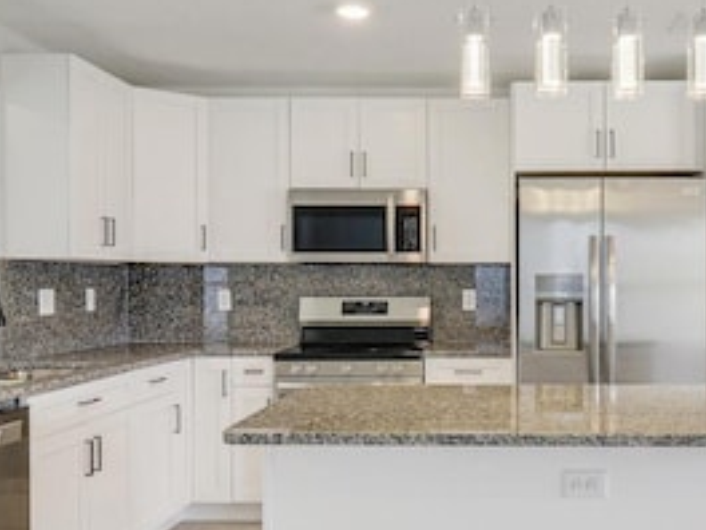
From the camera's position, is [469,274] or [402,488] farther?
[469,274]

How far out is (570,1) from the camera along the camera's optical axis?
142 inches

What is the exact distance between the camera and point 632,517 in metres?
2.32

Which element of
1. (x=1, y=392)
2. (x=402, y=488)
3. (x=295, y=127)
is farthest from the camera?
(x=295, y=127)

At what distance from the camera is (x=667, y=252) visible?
14.1ft

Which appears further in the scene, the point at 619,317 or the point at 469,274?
the point at 469,274

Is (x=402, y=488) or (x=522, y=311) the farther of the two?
(x=522, y=311)

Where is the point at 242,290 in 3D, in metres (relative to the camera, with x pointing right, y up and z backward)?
(-0.61, -0.16, -5.43)

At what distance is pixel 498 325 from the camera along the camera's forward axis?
522 cm

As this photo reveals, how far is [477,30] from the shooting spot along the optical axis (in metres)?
2.36

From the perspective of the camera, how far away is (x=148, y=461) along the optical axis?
434 centimetres

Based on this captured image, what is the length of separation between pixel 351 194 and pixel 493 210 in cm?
75

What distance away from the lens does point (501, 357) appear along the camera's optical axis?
454cm

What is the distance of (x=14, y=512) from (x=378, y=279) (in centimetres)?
262

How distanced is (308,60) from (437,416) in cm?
270

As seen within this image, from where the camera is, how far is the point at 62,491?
3.52 metres

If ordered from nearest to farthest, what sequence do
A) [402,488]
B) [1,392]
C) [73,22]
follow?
[402,488], [1,392], [73,22]

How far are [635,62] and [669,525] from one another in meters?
1.20

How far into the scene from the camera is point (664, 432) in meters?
2.11

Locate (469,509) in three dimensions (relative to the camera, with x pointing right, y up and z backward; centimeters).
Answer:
(31, -65, -240)

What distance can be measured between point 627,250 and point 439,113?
4.16ft

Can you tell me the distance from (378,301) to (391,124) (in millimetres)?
979

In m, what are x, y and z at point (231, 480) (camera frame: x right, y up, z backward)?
(-0.61, -1.10, -4.76)
